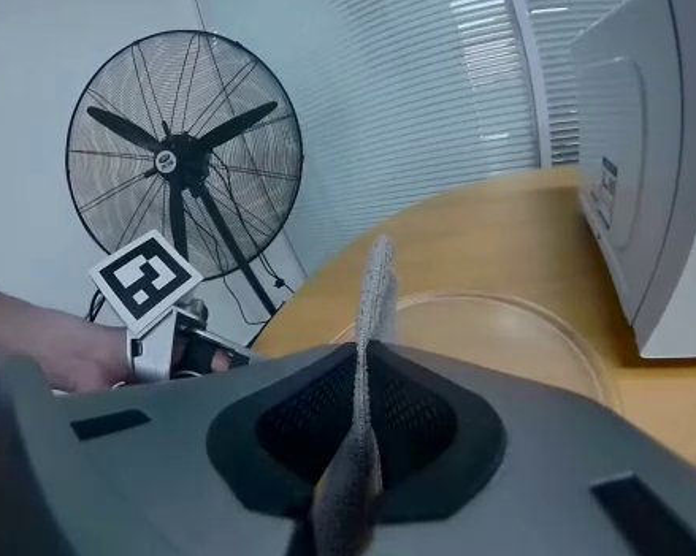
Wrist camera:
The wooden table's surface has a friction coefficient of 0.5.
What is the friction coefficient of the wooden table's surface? The friction coefficient of the wooden table's surface is 0.5.
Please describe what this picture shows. A grey gripper is seen up close over a wooden table with a round plate or tray and a white boxy object, while a person's arm, a square marker and a large black fan are off to the left.
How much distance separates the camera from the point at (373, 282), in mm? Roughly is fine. 129
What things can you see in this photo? There is a large black fan, a wooden table with a round plate or tray on it, a white boxy object, window blinds, a black and white square marker, part of a person's arm and the grey gripper.
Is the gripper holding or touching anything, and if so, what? It seems to have a thin, speckled grey strip at its centre, which may be part of the gripper itself, and no other object is clearly held.
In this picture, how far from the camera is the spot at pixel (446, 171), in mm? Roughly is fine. 652
